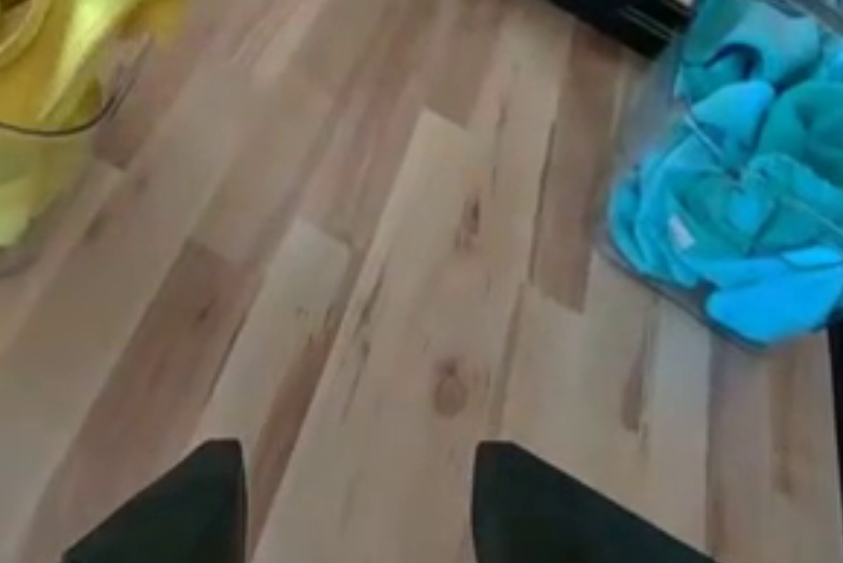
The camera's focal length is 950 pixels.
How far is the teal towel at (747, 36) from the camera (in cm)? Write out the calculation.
Real size ≈ 8.1 cm
Edge pixels: (690, 29), (821, 45)
Size in the image = √((821 − 690)² + (45 − 29)²) = 132 px
Distance = focal length × real size ÷ size in the image = 950 × 8.1 ÷ 132 = 58.3 cm
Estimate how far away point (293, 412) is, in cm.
43.9
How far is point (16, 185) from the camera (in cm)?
38.0
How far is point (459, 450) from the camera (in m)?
0.46
